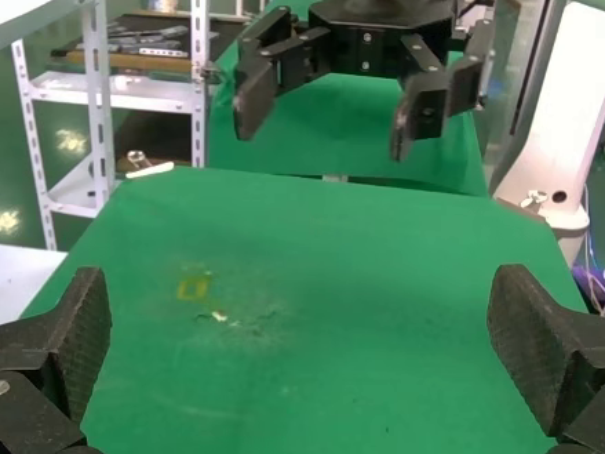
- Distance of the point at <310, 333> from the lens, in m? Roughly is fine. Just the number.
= 0.62
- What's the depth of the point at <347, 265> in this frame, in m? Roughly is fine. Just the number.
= 0.73
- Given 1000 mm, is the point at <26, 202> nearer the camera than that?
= No
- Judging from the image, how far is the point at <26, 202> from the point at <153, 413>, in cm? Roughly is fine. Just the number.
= 221
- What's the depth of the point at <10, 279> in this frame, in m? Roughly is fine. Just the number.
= 0.81
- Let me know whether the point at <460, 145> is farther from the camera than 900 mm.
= Yes
